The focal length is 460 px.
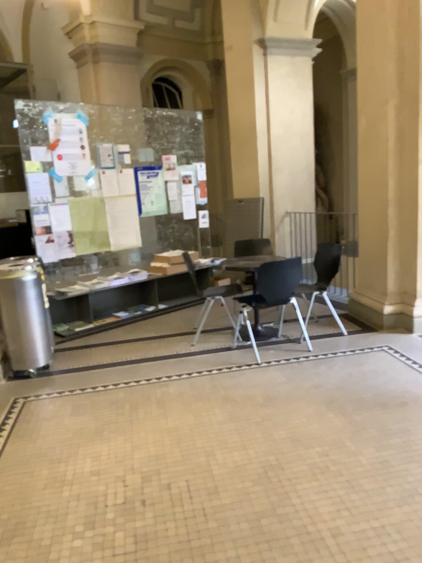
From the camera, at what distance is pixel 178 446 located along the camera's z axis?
8.41 ft

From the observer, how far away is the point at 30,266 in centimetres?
373

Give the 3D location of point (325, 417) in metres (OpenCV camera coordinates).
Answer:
(0.68, 0.83, 2.76)

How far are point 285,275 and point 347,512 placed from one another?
258 centimetres

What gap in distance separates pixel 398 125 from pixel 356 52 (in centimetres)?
90

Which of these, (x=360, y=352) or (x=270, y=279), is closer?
(x=360, y=352)

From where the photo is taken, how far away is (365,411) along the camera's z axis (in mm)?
2797

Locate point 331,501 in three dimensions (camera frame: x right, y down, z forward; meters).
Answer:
(0.53, 0.99, 2.04)

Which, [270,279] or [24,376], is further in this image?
[270,279]

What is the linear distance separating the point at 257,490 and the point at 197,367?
1595 millimetres

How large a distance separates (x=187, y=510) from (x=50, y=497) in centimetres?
69

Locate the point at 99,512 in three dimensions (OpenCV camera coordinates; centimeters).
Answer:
(-51, 106, 208)

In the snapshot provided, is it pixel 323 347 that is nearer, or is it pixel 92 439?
pixel 92 439

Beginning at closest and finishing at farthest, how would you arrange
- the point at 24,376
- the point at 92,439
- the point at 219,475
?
the point at 219,475, the point at 92,439, the point at 24,376

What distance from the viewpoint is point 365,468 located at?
2252mm

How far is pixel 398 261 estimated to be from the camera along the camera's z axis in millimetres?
4207

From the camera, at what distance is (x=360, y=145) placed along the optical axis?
445 cm

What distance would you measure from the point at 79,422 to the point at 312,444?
1458mm

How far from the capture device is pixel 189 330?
15.6ft

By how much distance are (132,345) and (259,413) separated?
1.81 m

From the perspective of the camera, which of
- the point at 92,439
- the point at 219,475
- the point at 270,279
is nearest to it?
the point at 219,475

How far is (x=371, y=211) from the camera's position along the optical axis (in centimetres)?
432

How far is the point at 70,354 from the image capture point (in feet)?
13.6
